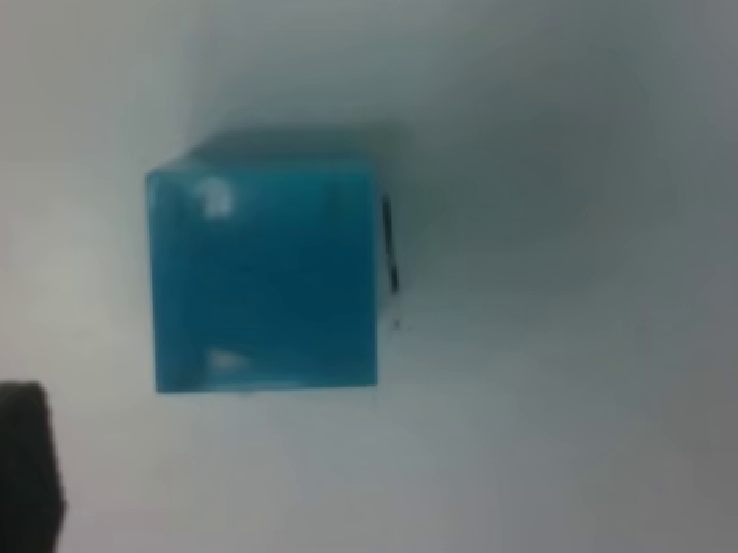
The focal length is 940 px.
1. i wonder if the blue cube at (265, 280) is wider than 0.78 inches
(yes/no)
Yes.
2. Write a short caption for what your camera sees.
Blue cube on a pale surface
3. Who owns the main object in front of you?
Can't tell from the photo
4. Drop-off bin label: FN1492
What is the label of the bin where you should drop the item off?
FN1492
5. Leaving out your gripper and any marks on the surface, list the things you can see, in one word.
Cube
